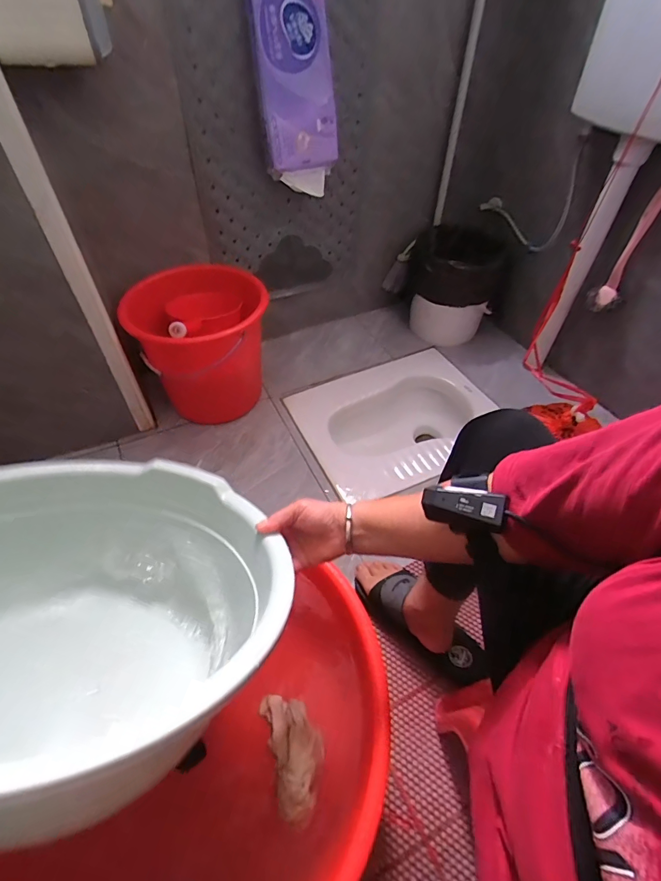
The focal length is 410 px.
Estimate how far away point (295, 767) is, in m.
0.513
